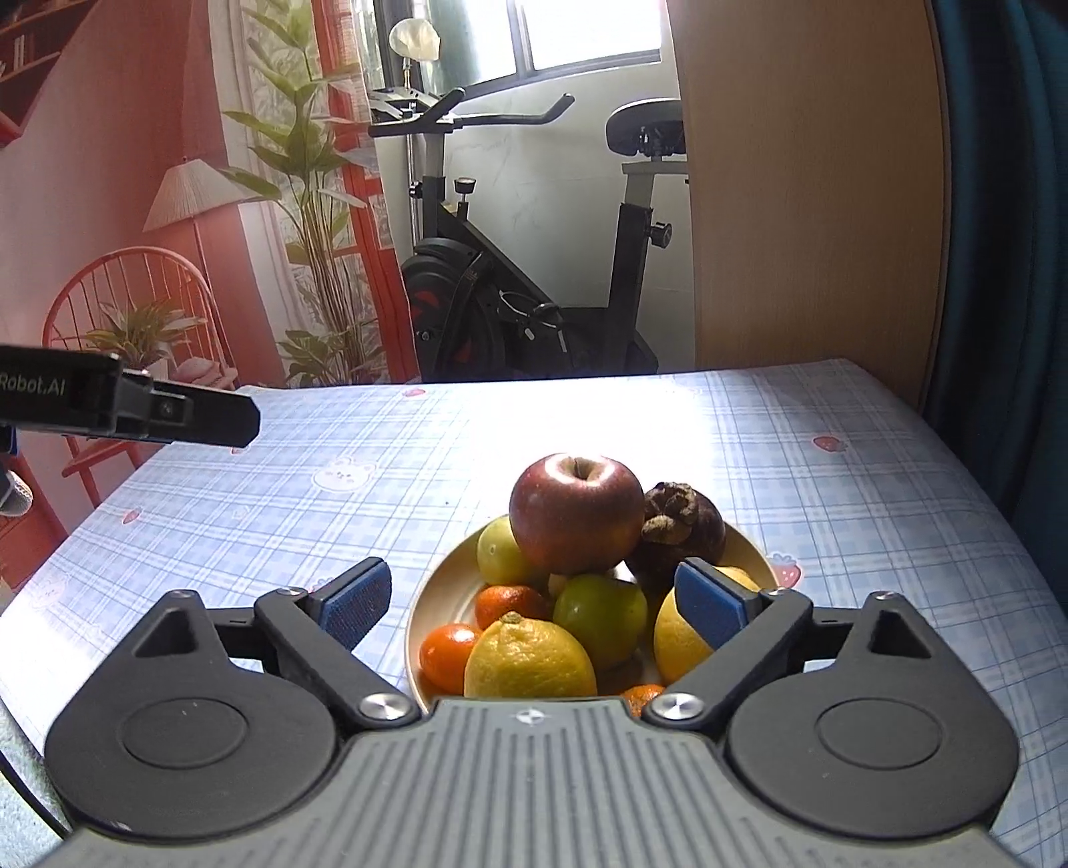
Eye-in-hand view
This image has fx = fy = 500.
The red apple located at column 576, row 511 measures 0.068 m across.
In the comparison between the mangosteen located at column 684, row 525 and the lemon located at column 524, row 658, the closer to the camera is the lemon.
